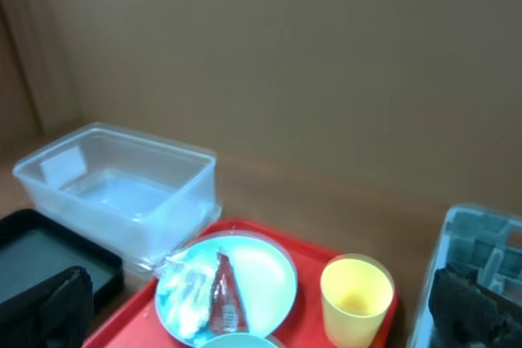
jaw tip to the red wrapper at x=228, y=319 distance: 366 millimetres
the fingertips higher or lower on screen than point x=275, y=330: Higher
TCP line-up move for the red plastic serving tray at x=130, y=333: Left: 163 millimetres / down: 313 millimetres
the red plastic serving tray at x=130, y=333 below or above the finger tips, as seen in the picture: Below
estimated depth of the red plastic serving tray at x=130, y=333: 441 millimetres
